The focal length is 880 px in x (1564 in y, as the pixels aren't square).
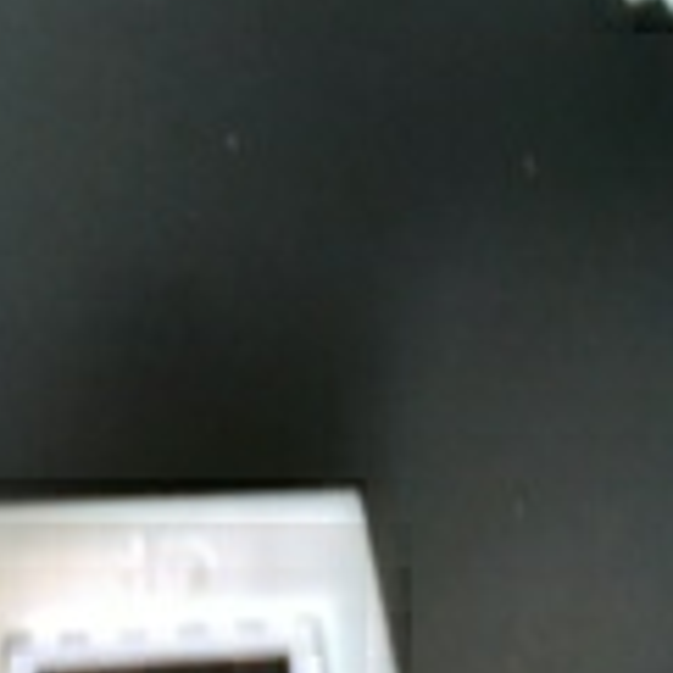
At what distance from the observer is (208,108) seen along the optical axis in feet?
0.319

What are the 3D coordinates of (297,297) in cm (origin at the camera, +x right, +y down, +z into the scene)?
(-0.4, -0.3, 10.1)

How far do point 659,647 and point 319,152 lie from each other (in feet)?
0.179

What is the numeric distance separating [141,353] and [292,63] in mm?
25

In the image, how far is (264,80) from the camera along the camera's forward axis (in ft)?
0.320

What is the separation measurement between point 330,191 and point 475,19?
1.9cm

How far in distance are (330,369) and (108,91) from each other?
3.1cm

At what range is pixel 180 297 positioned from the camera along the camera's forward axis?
0.100 metres

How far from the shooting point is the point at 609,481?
10.9 centimetres

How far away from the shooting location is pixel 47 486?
102 mm

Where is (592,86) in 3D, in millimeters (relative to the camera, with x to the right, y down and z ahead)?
(28, -15, 101)

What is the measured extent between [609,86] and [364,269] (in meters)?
0.029

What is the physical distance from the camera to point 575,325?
105mm

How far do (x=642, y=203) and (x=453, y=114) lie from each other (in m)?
0.022

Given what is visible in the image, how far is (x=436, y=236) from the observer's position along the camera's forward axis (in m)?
0.102

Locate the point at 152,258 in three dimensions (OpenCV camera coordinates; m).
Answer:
(-0.021, -0.005, 0.099)

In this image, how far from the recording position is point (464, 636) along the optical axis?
11.0 cm

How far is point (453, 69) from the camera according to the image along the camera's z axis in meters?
0.099
